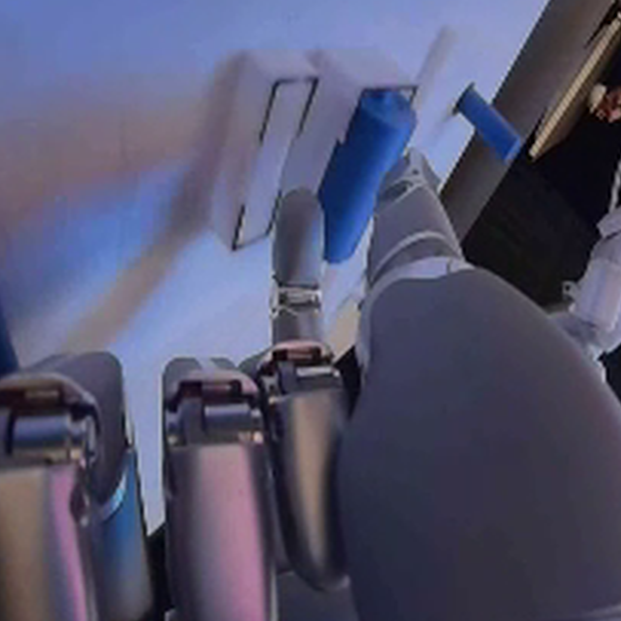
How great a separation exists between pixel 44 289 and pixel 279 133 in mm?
74

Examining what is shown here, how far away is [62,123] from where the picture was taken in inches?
3.07

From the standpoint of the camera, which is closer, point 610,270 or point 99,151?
point 99,151

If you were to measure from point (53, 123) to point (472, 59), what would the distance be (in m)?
0.21

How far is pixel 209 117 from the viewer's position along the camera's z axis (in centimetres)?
11.0

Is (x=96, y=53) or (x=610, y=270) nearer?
(x=96, y=53)

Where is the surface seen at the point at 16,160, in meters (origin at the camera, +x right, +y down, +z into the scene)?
(-0.062, -0.025, 0.074)

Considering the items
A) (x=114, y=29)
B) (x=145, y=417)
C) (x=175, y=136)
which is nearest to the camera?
(x=114, y=29)

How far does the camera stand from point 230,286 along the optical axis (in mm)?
181

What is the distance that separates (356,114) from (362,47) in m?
0.03

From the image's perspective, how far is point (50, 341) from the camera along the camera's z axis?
0.11 meters

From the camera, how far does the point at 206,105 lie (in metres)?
0.11

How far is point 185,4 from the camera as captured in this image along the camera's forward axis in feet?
0.27

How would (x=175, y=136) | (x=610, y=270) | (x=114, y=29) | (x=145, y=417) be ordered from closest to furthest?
(x=114, y=29) → (x=175, y=136) → (x=145, y=417) → (x=610, y=270)

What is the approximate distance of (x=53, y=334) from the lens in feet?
0.37

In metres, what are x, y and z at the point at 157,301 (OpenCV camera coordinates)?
(-0.055, -0.003, 0.145)

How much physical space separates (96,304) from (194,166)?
0.148 feet

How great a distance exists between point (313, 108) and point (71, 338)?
93 mm

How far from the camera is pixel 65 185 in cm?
8.8

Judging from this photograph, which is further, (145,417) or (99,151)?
(145,417)

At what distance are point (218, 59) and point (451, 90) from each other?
15.1cm

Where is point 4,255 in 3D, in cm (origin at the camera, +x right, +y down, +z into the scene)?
(-7.3, -1.0, 8.4)

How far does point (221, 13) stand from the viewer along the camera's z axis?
90 mm
